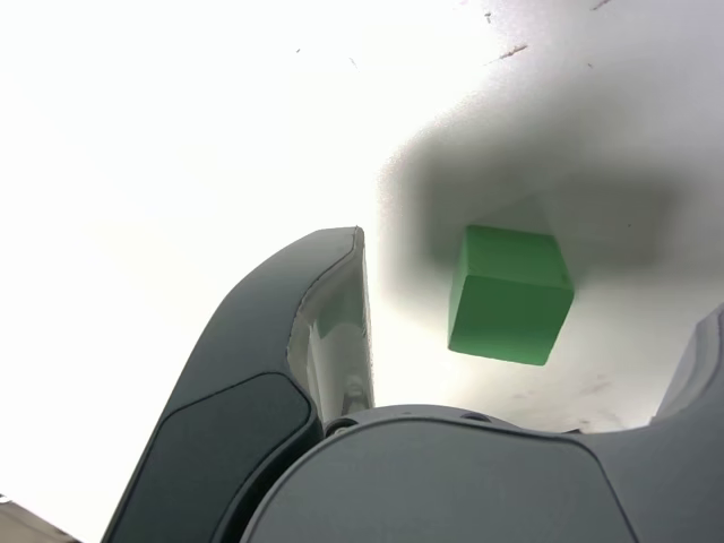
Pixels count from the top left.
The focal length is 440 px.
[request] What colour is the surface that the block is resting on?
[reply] The surface is white, looking greyer where it is in shadow.
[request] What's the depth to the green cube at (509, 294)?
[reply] 6.5 inches.
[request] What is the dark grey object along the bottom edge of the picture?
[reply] The robot's gripper
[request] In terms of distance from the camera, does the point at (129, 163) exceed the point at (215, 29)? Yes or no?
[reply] Yes.
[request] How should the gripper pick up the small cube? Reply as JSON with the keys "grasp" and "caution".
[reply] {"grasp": "Centre the cube between the two fingers and close them on opposite flat sides", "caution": "Close gently and avoid pressing the fingers into the surface below"}
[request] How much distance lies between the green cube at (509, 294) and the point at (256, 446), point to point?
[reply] 4.9 inches.
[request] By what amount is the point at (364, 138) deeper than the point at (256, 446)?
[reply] 4.6 inches.
